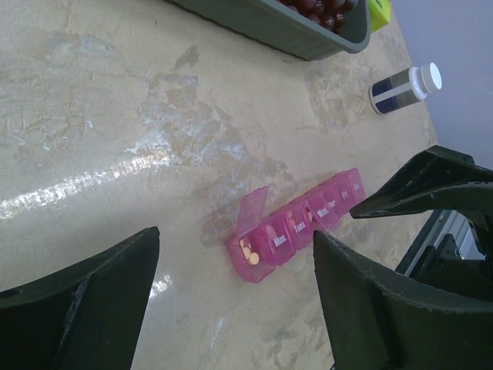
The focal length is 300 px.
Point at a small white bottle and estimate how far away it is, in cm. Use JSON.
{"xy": [404, 86], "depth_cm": 41.9}
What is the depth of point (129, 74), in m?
0.22
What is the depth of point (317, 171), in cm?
34.4
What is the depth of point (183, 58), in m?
0.25
